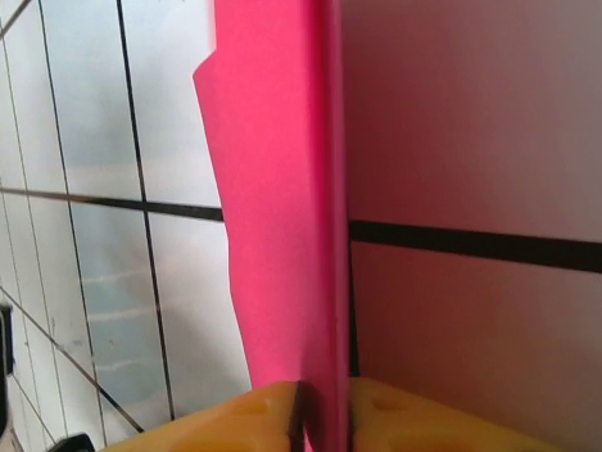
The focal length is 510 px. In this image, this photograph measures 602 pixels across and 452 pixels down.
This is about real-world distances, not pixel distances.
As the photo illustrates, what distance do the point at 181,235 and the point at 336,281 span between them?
2.94 inches

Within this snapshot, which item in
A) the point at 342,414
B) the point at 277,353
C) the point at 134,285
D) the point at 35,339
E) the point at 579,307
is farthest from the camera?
the point at 35,339

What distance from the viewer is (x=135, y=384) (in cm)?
21.8

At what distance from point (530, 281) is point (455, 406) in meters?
0.027

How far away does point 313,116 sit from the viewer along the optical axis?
9.3cm

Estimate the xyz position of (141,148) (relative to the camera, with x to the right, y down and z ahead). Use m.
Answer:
(-0.053, -0.026, 0.170)

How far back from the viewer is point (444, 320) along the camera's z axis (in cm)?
8.3

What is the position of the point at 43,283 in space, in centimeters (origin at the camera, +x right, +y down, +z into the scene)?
(-17.2, 3.8, 33.9)

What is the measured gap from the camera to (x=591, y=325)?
6.4 cm

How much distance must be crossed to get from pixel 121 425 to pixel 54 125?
5.94 inches

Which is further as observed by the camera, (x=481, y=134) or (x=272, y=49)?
(x=272, y=49)

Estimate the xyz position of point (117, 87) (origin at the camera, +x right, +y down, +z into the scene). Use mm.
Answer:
(-64, -49, 178)

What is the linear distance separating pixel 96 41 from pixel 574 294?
18.2cm

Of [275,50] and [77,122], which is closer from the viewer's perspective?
[275,50]

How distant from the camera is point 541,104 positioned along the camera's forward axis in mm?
65

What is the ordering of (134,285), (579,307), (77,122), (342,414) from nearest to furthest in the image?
(579,307) → (342,414) → (134,285) → (77,122)

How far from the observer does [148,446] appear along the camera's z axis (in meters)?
0.068

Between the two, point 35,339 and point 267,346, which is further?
point 35,339

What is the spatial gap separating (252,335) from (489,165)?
0.077 metres

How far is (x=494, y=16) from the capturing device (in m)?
0.067

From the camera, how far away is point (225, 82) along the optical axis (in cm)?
11.9

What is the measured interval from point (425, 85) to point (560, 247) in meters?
0.031

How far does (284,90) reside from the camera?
9.9 centimetres
